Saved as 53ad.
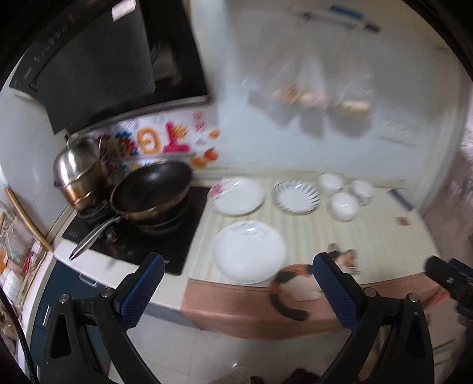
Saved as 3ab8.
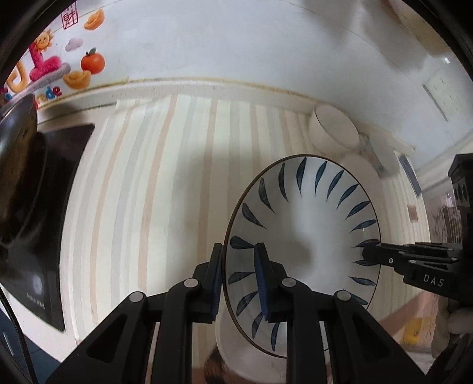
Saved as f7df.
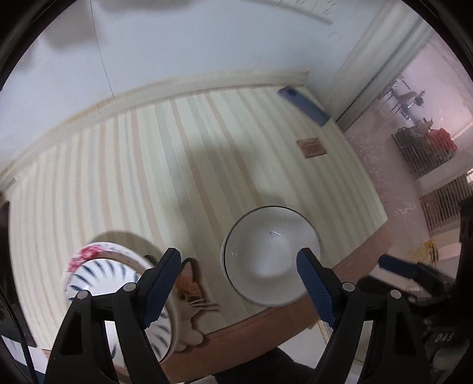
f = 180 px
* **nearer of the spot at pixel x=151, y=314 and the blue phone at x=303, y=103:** the spot at pixel x=151, y=314
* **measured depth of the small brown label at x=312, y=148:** 0.38 m
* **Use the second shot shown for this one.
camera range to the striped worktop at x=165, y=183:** 0.25 m
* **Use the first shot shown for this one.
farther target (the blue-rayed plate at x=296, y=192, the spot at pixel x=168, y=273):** the blue-rayed plate at x=296, y=192
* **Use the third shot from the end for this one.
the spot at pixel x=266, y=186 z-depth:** 0.70 m
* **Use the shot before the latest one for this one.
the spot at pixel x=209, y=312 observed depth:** 0.06 m
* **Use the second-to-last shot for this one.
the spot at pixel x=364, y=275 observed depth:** 0.14 m
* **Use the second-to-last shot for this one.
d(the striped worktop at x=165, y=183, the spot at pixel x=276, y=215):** 0.17 m
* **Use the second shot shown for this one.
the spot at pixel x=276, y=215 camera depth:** 0.14 m
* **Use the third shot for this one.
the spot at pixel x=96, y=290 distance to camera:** 0.19 m
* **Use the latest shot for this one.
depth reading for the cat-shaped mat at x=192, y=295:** 0.24 m
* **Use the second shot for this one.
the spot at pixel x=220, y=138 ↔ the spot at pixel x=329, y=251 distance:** 0.24 m
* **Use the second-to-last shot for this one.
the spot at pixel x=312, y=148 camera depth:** 0.33 m
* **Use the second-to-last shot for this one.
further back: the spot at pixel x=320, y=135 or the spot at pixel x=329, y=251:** the spot at pixel x=320, y=135
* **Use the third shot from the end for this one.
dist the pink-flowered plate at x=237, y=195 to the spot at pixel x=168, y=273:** 0.37 m
